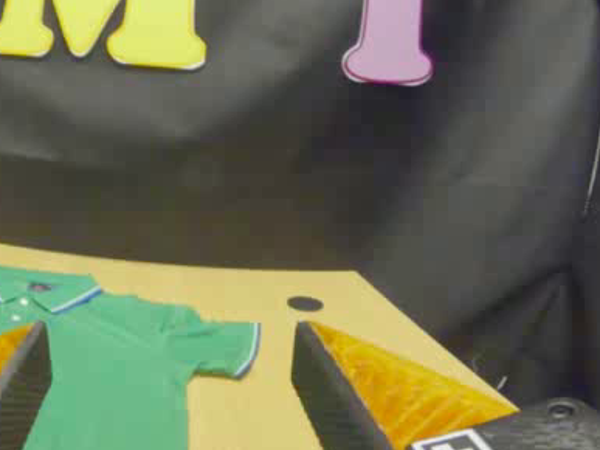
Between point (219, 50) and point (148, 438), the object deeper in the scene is point (219, 50).
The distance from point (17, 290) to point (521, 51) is 35 inches.
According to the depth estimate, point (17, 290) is 22 inches from the camera.
